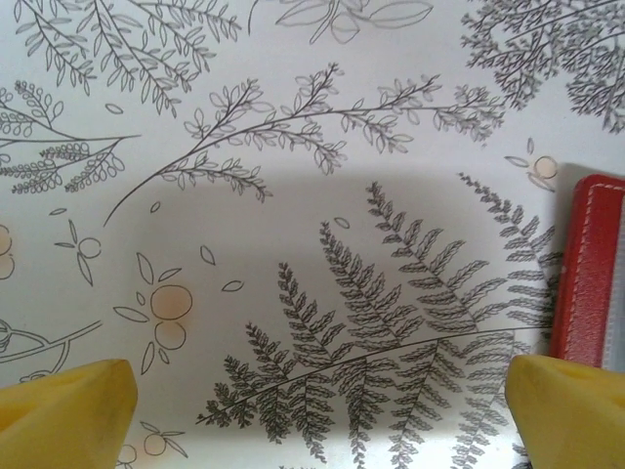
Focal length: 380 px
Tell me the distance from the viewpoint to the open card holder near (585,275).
11 cm
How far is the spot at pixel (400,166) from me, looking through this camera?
12 cm
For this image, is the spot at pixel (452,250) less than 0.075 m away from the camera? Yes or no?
No
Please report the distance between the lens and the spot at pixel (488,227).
12 cm
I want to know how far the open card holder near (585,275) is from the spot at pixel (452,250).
4 cm
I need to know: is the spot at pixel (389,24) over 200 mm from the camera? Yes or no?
No
